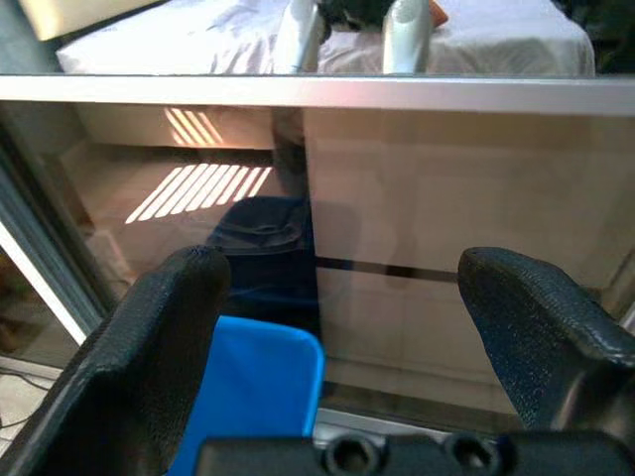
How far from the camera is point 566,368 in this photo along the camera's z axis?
63 millimetres

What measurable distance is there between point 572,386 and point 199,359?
0.066 m

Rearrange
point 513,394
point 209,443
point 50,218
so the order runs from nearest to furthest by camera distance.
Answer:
1. point 209,443
2. point 513,394
3. point 50,218

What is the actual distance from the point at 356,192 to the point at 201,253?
413 mm

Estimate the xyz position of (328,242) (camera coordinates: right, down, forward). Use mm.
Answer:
(18, 9, 570)

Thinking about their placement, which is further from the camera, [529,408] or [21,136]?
[21,136]

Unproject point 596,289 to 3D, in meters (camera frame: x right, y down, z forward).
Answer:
(0.347, 0.065, 0.497)

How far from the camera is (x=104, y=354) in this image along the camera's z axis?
0.193 feet

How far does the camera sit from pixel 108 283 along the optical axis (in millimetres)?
761

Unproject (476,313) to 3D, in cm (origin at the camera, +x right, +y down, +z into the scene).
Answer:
(3.8, 1.8, 9.5)

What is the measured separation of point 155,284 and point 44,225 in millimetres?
700

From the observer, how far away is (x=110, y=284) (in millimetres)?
760

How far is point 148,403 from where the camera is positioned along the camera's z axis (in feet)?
0.205

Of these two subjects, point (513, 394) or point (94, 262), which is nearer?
point (513, 394)

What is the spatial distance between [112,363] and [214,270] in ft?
0.119

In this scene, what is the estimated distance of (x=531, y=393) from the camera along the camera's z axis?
0.235 ft

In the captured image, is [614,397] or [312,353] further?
[312,353]

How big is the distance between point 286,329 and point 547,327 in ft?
1.758

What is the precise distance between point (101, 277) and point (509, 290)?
80.3cm

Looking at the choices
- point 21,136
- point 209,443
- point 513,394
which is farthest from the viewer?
point 21,136

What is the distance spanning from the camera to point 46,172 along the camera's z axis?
59.7cm

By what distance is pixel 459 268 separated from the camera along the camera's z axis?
105mm

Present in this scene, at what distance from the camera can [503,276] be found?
8.0 cm
